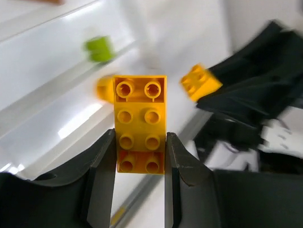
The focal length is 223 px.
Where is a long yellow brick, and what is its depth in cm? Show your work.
Location: (140, 122)
Edges: (139, 76), (139, 172)
Span in the image = 172 - 76 = 96 px
True span ≈ 6.0 cm
Distance from the camera = focal length × true span / span in the image = 223 × 6.0 / 96 = 13.9 cm
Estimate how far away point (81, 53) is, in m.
0.32
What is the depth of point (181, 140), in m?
0.55
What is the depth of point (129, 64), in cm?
39.2
